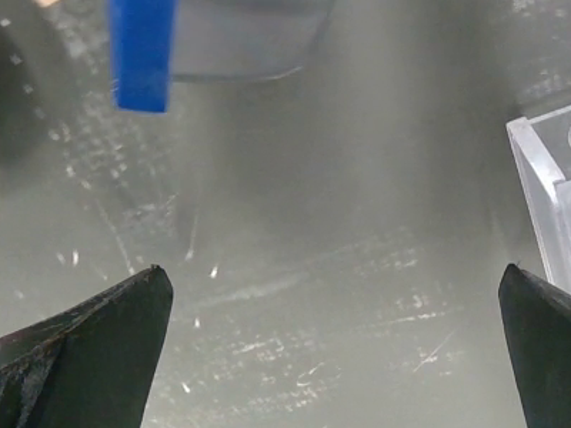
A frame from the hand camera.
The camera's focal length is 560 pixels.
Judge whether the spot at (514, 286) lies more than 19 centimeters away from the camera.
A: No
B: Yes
A: No

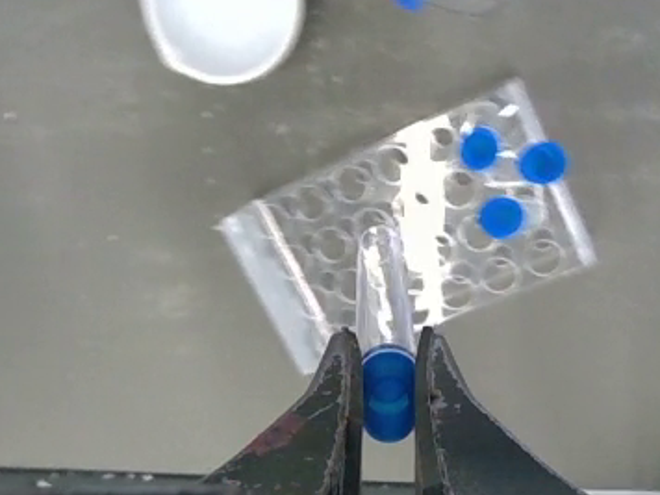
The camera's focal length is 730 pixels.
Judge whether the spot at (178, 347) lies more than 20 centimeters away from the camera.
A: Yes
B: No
A: Yes

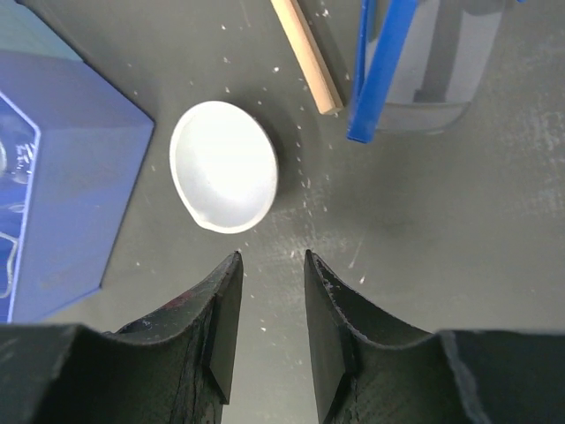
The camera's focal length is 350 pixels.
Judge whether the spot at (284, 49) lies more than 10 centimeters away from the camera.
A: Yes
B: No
A: Yes

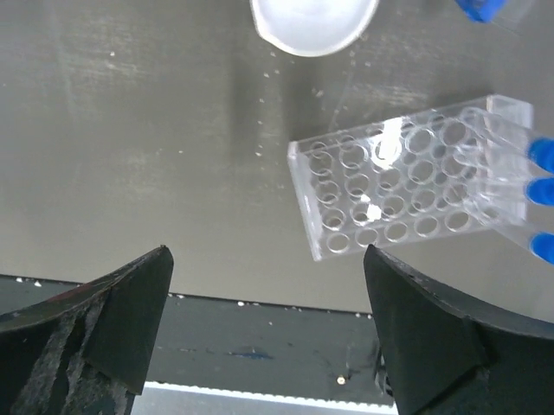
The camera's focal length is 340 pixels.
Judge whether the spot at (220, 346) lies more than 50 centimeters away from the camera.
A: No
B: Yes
A: No

